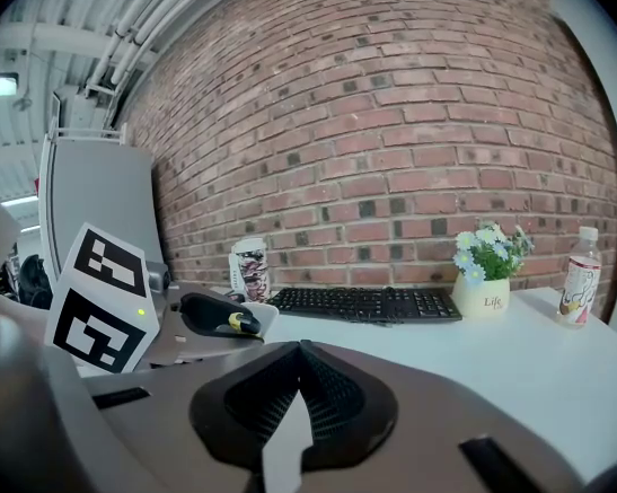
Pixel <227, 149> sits 0.527 m from the camera.
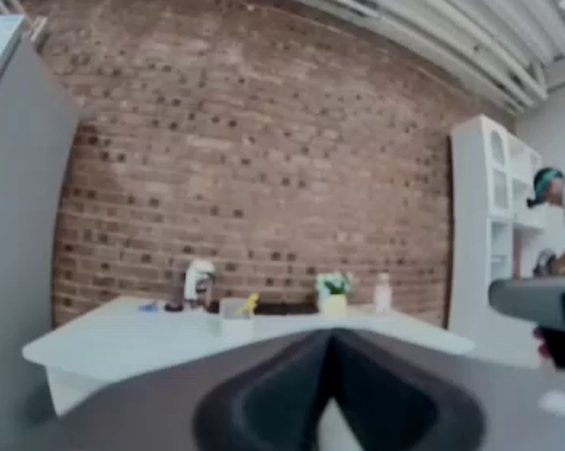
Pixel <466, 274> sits 1.146 m from the camera.
